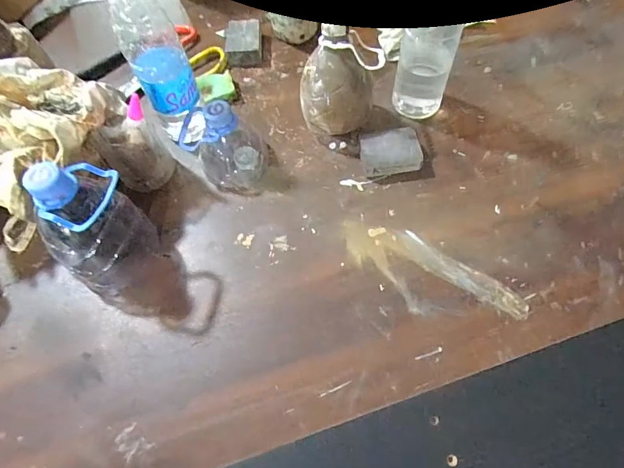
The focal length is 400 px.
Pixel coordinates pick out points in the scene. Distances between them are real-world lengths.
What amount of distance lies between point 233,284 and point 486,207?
0.30 m

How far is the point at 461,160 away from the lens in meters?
0.48

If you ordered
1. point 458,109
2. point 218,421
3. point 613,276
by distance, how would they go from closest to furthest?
point 218,421
point 613,276
point 458,109

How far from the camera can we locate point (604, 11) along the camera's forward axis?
1.911 feet

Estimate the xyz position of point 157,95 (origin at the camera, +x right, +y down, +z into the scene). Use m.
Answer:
(-0.171, -0.153, 0.444)

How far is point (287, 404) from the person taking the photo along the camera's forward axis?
37.7 cm

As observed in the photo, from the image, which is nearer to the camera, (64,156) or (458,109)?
(64,156)

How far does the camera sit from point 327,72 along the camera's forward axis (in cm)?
43.9

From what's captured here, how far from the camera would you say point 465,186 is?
1.534 ft

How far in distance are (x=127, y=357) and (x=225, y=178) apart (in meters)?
0.22

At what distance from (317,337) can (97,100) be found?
1.076 ft

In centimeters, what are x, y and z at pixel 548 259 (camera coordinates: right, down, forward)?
(25.1, 2.7, 42.5)

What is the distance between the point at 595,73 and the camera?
53.0cm

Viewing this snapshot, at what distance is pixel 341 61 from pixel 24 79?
320mm

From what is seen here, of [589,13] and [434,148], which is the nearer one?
[434,148]

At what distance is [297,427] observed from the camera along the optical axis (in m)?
0.37

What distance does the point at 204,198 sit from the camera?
1.575 feet

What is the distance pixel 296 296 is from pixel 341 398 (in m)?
0.11

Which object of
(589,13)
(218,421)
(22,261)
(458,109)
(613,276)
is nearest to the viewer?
(218,421)

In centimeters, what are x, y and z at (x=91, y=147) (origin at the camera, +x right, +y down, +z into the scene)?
(-23.0, -9.1, 41.9)

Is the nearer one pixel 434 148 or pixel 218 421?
pixel 218 421

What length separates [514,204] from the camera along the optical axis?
1.493 feet

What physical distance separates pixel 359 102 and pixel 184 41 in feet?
0.99
